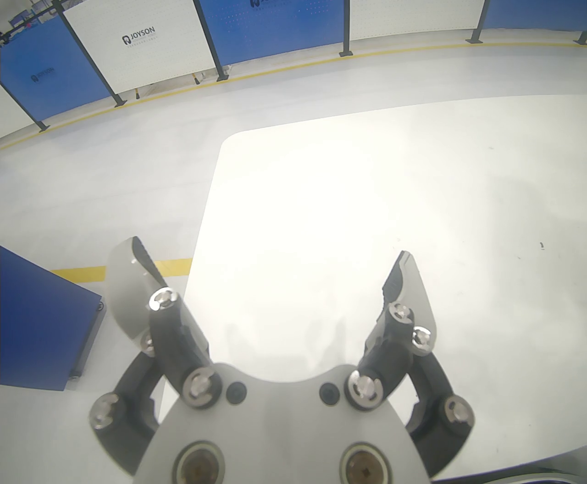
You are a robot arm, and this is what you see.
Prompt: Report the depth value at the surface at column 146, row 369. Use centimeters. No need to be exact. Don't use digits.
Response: Eight centimetres.

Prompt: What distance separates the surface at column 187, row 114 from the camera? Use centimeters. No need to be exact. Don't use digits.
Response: Two hundred thirty-seven centimetres.

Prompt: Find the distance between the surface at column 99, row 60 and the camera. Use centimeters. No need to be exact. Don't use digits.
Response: Two hundred sixty centimetres.

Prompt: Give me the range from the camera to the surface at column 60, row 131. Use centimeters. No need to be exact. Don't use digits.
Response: Three hundred centimetres.

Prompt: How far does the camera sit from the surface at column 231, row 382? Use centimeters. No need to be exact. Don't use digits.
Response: Six centimetres.

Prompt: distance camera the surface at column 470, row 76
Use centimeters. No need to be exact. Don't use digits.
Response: One hundred eighty-four centimetres.

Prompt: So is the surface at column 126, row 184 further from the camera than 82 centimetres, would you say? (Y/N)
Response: Y.

